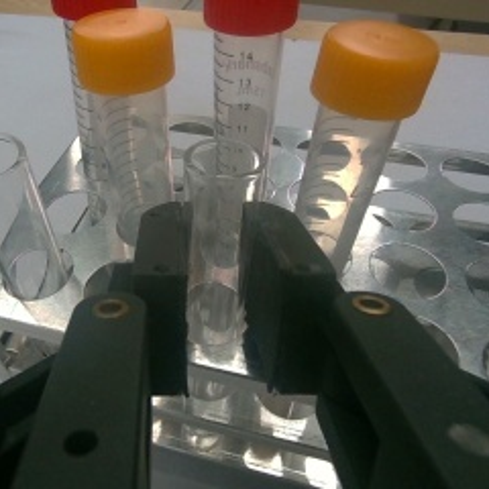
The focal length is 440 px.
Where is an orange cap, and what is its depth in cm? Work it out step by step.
Position in the image: (375, 64)
Endpoints: (318, 55), (427, 84)
Apparent span = √((427 - 318)² + (84 - 55)²) = 113 px
Real span ≈ 2.0 cm
Distance from the camera = focal length · real span / apparent span = 440 · 2.0 / 113 = 7.8 cm
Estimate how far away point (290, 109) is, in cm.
30.8
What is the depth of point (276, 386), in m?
0.082
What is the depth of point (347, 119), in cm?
8.4
